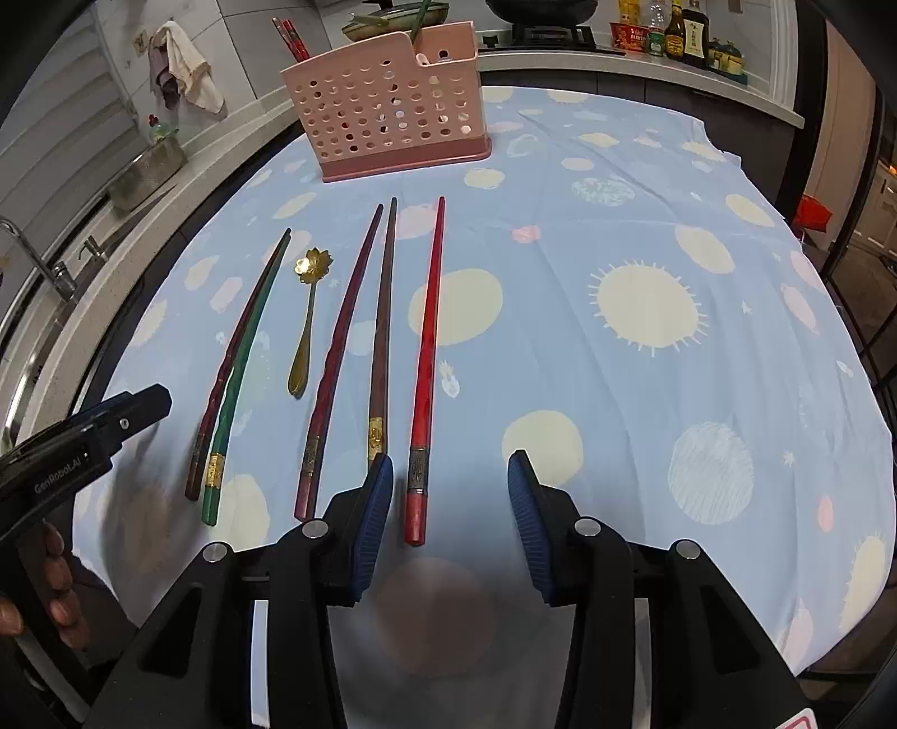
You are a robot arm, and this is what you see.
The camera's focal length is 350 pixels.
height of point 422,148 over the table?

Its height is 0.6 in.

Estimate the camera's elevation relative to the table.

It's 5.4 in up.

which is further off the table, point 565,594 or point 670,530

It's point 565,594.

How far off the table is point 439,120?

It's 1.7 in up.

